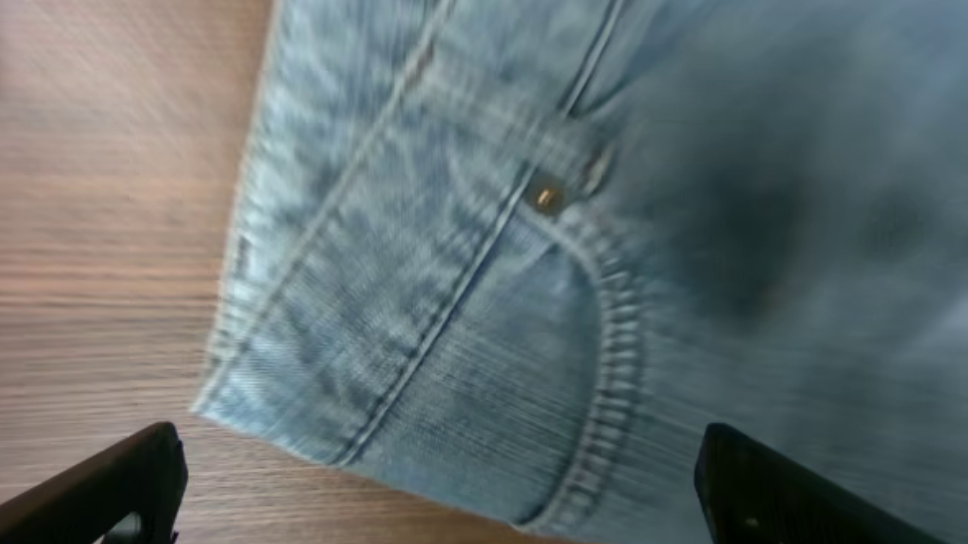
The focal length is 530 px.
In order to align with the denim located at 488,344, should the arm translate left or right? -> Right.
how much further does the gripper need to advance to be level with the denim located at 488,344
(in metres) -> 0.060 m.
